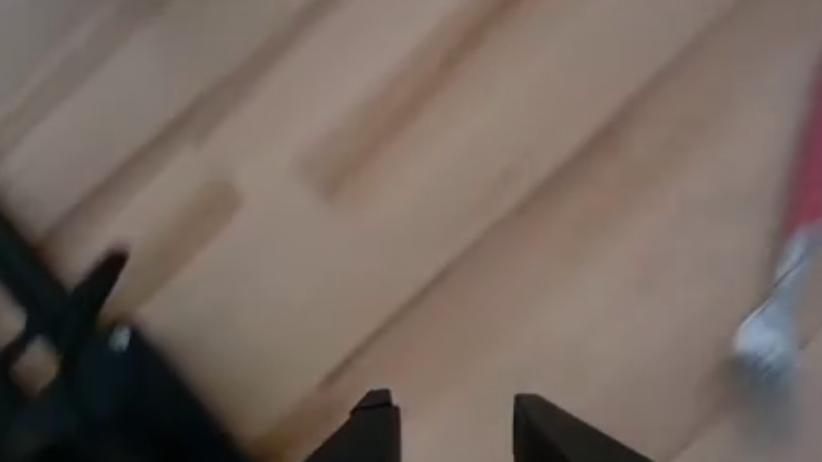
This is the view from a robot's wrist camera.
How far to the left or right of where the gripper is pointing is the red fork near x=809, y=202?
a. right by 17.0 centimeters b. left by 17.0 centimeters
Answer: a. right by 17.0 centimeters
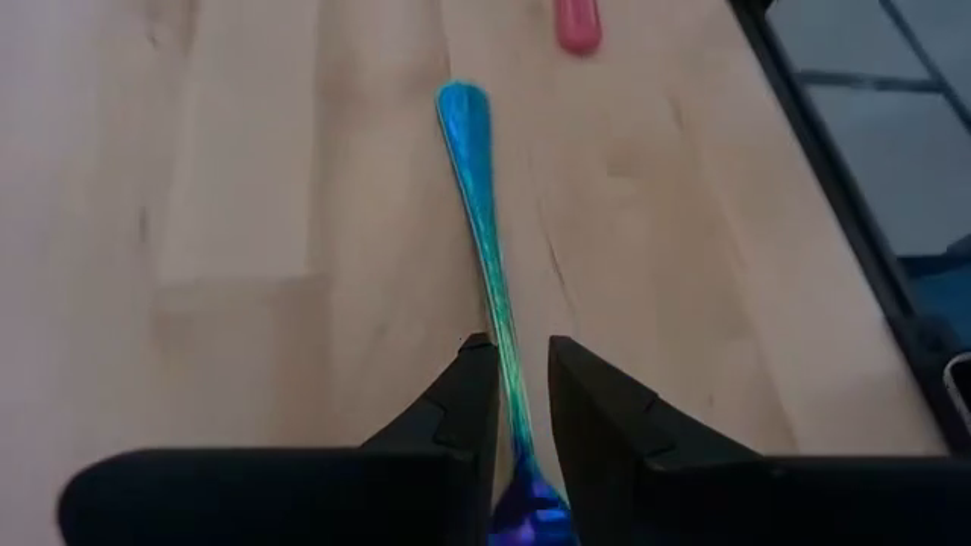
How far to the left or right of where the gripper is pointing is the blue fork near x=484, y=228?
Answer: left by 1.2 centimeters
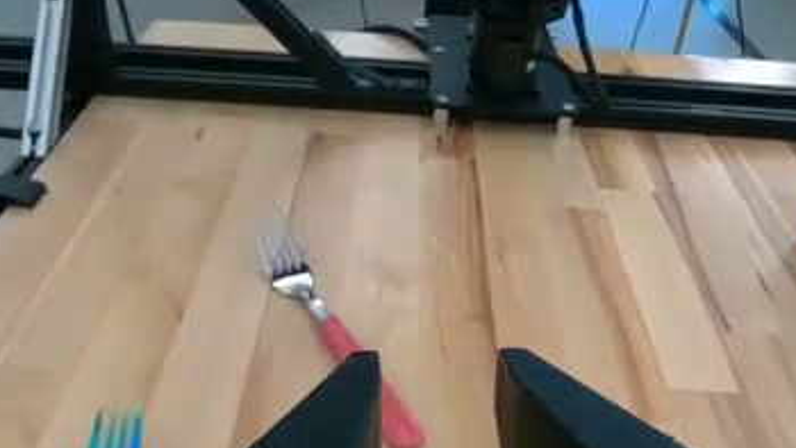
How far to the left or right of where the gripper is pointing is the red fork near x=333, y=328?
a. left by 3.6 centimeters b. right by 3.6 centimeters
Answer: a. left by 3.6 centimeters
